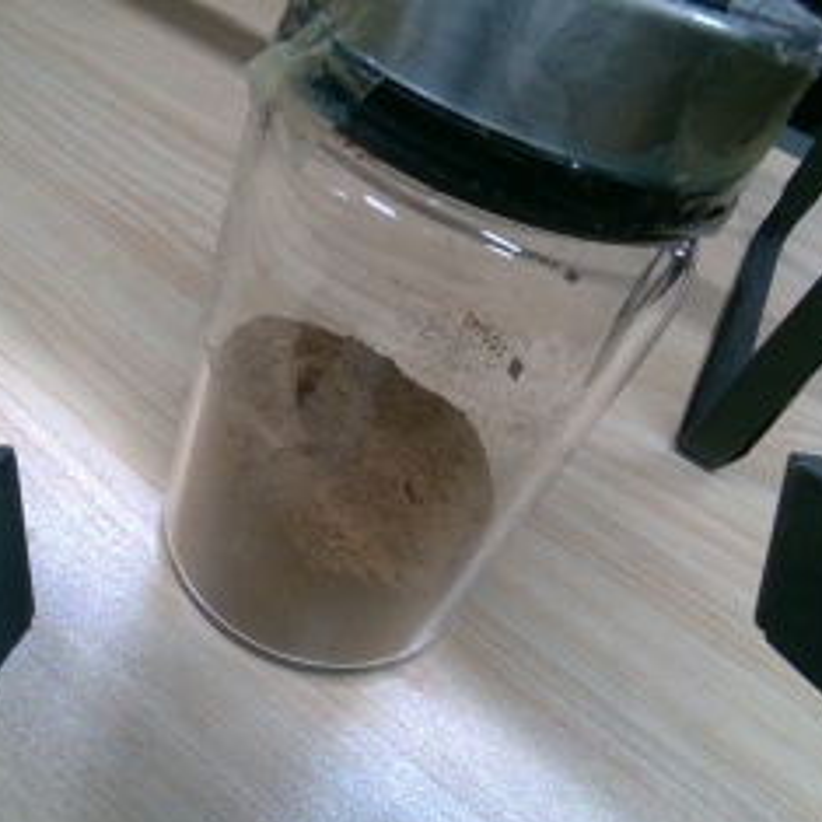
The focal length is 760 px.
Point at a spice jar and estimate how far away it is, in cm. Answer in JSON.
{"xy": [491, 169], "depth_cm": 6.7}
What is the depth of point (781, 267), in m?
0.311
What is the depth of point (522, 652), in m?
0.143
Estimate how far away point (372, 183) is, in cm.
7.4
